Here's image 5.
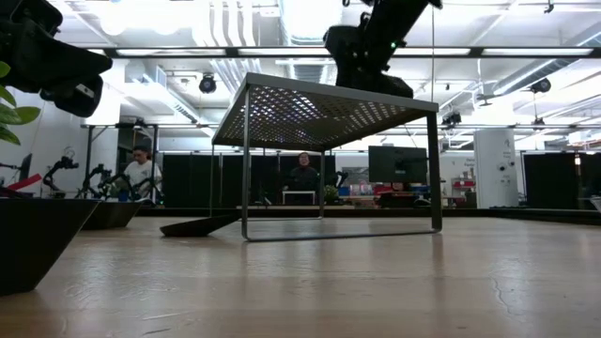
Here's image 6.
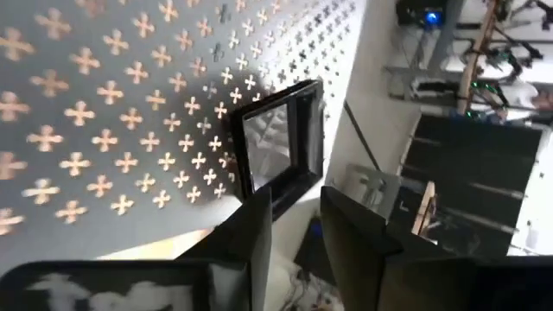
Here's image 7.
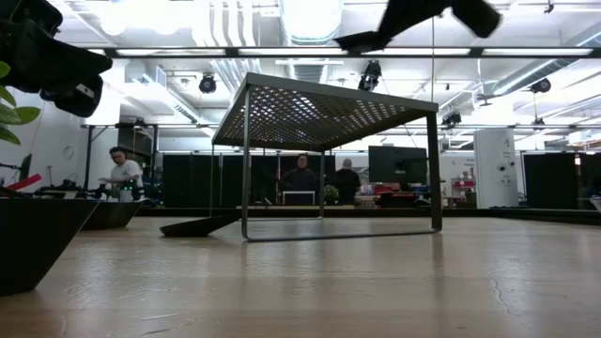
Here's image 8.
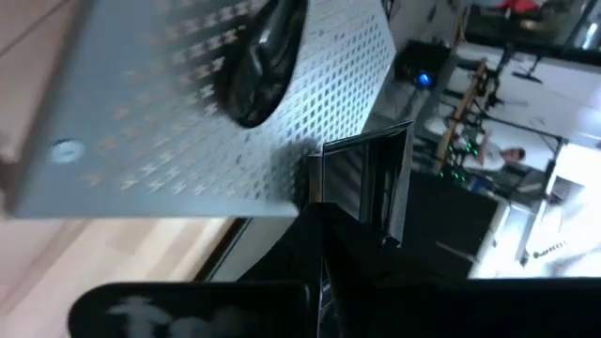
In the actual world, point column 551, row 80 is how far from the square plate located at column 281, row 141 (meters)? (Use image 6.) 3.741
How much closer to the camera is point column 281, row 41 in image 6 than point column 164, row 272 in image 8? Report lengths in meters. 0.266
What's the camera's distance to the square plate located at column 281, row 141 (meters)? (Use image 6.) 0.179
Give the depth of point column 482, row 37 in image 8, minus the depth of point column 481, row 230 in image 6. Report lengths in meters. 0.809
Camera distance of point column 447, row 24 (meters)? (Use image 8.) 4.038
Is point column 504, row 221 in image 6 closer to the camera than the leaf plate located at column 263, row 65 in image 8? nope
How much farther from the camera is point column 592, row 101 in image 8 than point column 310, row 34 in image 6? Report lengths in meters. 3.165
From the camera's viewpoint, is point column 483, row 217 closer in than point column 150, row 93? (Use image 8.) nope
